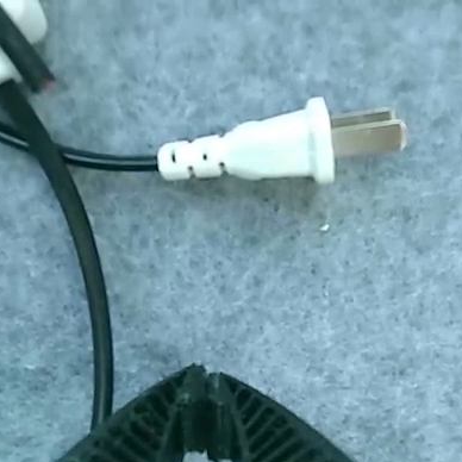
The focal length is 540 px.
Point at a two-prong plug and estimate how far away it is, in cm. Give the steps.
Location: (281, 145)
Edge pixels: (202, 137), (405, 142)
Apparent span = √((405 − 202)² + (142 − 137)²) = 203 px
Physical span ≈ 4.6 cm
Distance from the camera = focal length × physical span / apparent span = 540 × 4.6 / 203 = 12.2 cm
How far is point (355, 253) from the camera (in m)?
0.139
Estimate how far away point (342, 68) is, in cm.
13.3
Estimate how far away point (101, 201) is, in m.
0.137
